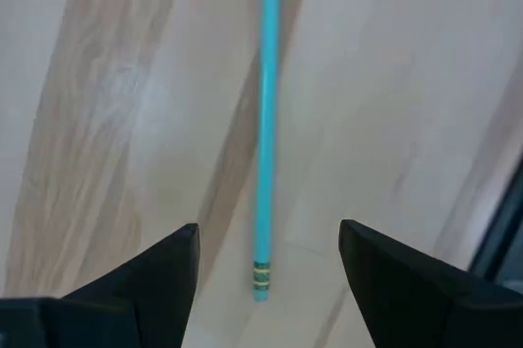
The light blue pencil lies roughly 87 mm from the fingertips.
